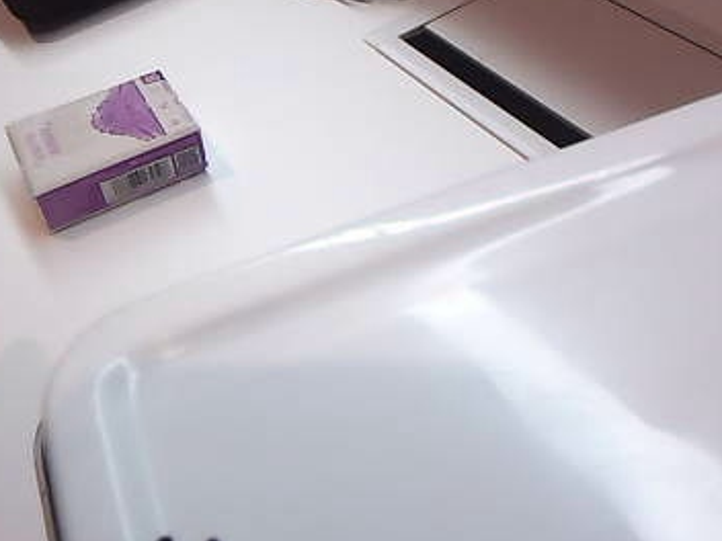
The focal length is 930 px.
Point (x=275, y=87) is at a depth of eighteen inches.
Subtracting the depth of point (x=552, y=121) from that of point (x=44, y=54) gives three inches.
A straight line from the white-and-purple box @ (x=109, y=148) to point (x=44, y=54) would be six inches long.
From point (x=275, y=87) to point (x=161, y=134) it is three inches.
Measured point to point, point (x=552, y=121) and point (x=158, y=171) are seven inches apart.
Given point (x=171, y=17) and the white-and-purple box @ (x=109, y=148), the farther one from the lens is point (x=171, y=17).
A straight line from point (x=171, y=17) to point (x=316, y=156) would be six inches long.
